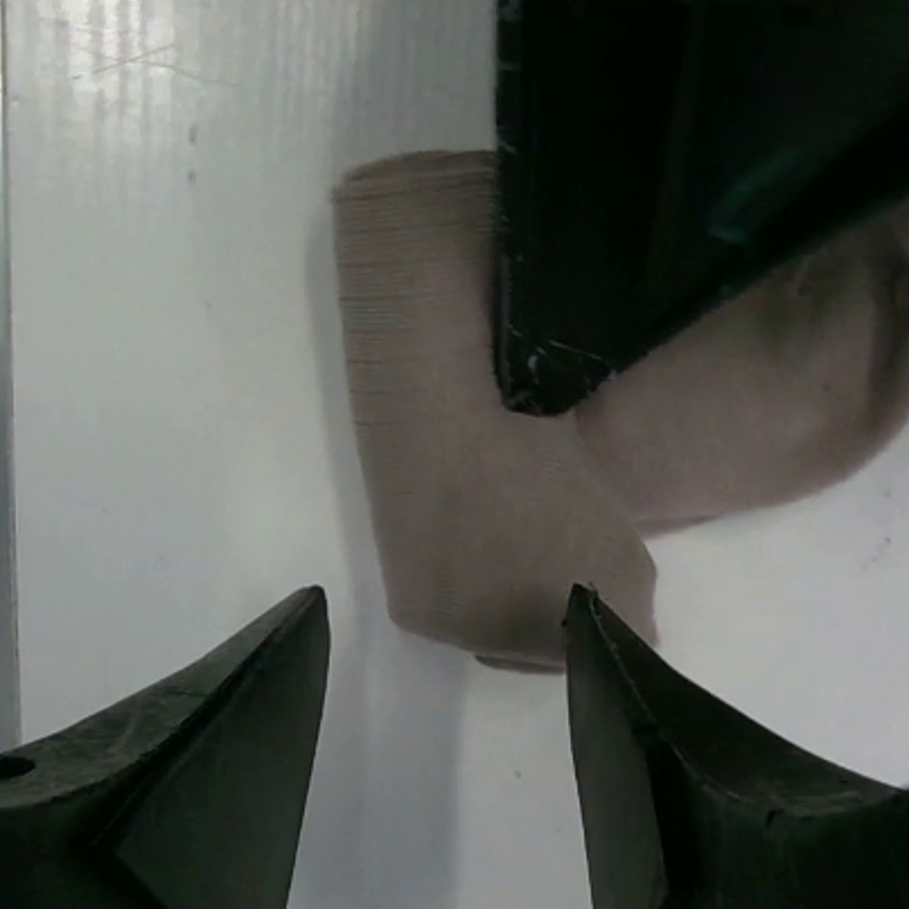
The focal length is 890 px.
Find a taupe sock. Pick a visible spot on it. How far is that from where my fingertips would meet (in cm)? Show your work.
Where the fingertips would meet: pixel (443, 613), depth ≈ 14.9 cm
Taupe sock: pixel (495, 517), depth ≈ 16.5 cm
Forward = object depth − fingertip depth = 16.5 − 14.9 = 1.6 cm
Right of the fingertips ≈ 0.9 cm
Down from the fingertips ≈ -1.6 cm
Distance = √(forward² + right² + down²) = √(1.6² + 0.9² + (-1.6)²) = 2.4 cm
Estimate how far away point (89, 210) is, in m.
0.168
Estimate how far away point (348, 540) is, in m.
0.191
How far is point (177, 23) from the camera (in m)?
0.164
